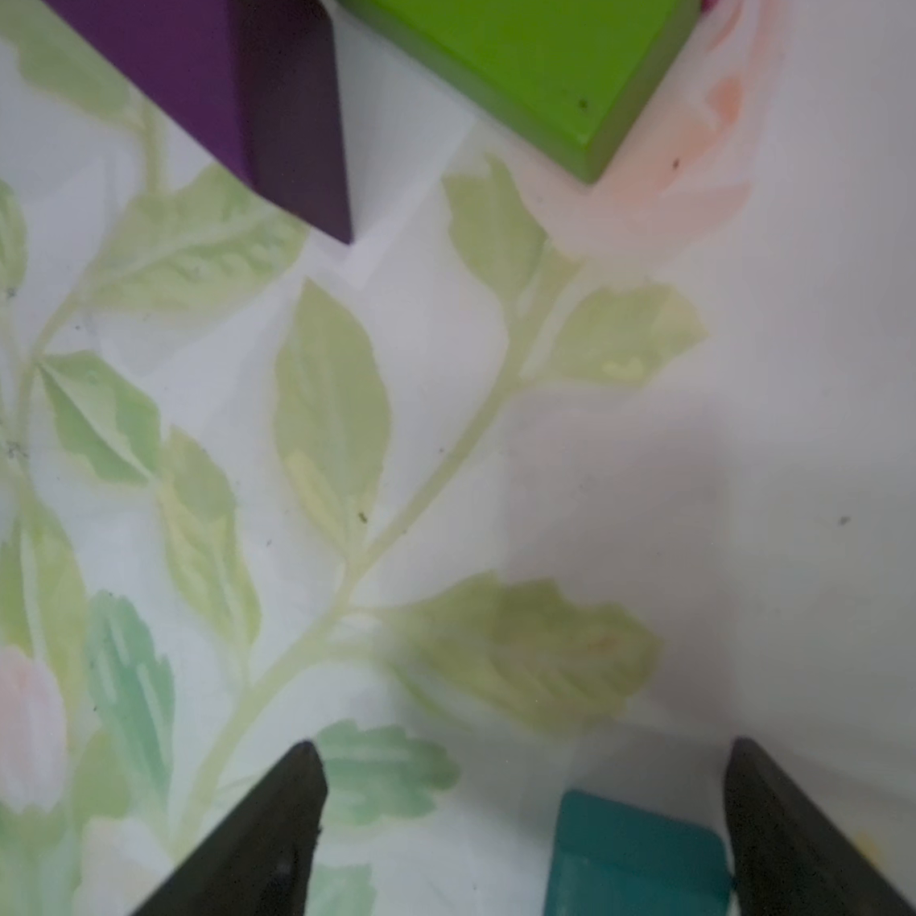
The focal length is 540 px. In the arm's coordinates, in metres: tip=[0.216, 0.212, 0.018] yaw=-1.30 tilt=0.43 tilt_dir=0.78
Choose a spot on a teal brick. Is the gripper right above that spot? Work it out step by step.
Teal brick: at (637, 855)
Where the gripper would land: (536, 731)
Error right in the picture ~ 0.020 m
Error up in the picture ~ -0.011 m
Picture right, in the arm's axes = (cos(yaw), sin(yaw)) = (cos(-1.30), sin(-1.30)) = (0.267, -0.964)
Picture up, in the arm's axes = (-sin(yaw), cos(yaw)) = (0.964, 0.267)
Move = error right * picture right + error up * picture up = 0.020 * (0.267, -0.964) + (-0.011) * (0.964, 0.267) = (-0.005, -0.022) m
Target = tip + move = (0.216, 0.212) + (-0.005, -0.022) = (0.211, 0.190) m
Length of the move = sqrt((-0.005)**2 + (-0.022)**2) = 0.023 m
Lined up (within 0.02 m)? 0.023 >= 0.02, so no
